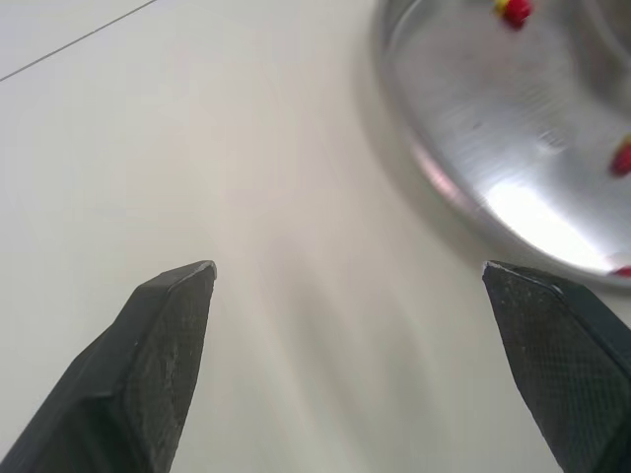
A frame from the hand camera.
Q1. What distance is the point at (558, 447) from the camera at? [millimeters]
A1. 71 millimeters

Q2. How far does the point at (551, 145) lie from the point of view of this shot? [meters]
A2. 0.165 meters

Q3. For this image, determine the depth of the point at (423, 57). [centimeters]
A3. 18.1 centimeters

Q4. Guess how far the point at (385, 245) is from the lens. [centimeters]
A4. 15.7 centimeters

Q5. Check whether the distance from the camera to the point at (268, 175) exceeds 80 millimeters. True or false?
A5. true

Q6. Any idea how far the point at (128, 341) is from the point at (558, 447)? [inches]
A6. 3.1 inches

